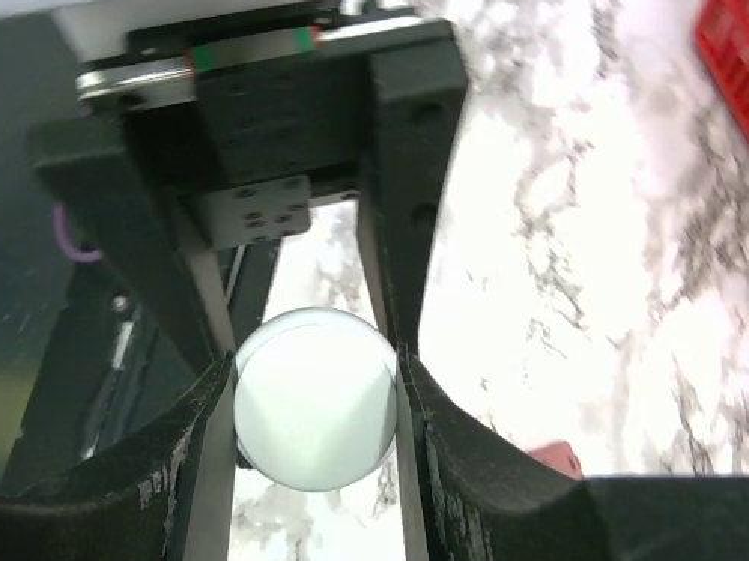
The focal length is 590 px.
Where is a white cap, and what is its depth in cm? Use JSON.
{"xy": [315, 400], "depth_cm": 13.6}
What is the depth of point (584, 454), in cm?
38.5
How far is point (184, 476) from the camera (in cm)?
8.7
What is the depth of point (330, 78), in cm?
13.4
